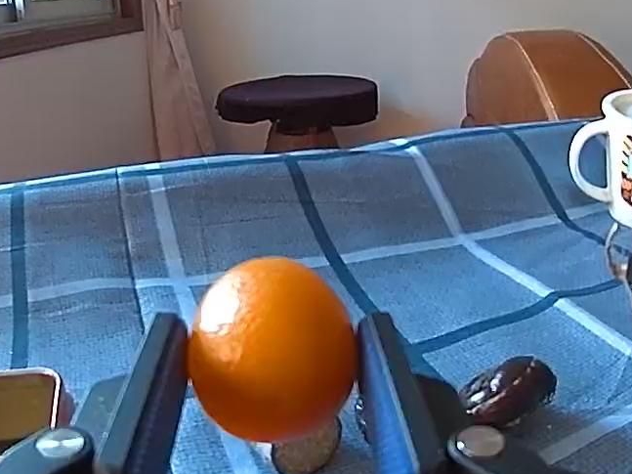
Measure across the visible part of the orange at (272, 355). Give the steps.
Actual size ~ 3.7 cm
Opposite edges: (272, 258), (272, 442)
Size in the image = 442 - 258 = 184 px
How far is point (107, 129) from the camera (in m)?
2.146
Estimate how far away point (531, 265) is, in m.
0.376
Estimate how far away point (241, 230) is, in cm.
40.8
